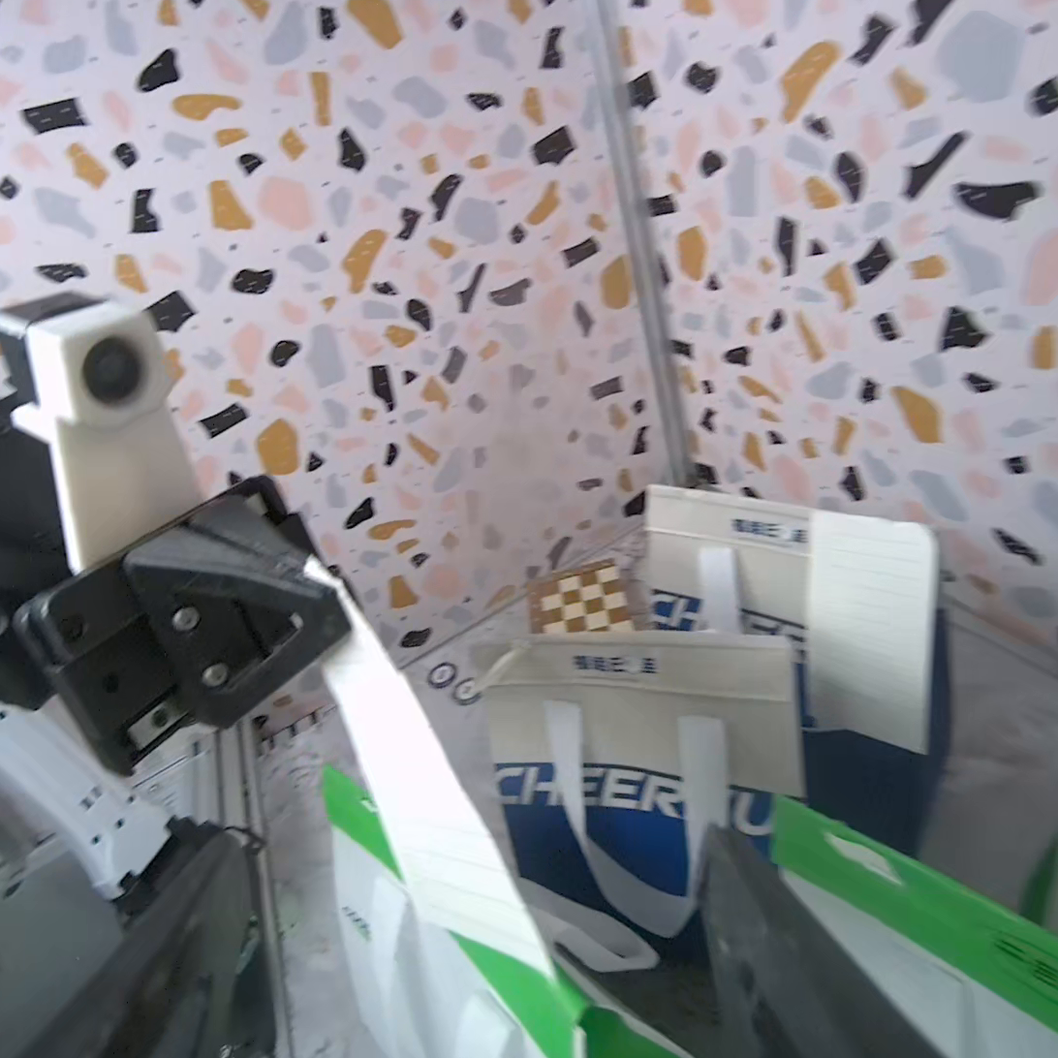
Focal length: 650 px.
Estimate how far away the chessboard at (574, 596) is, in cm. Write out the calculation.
True size ≈ 12.3 cm
Edge pixels: (529, 597), (625, 595)
Apparent size = √((625 - 529)² + (597 - 595)²) = 96 px
Depth = focal length × true size / apparent size = 650 × 12.3 / 96 = 83.3 cm
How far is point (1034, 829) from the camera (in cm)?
47.8
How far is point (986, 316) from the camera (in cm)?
54.1
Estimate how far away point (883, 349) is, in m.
0.641
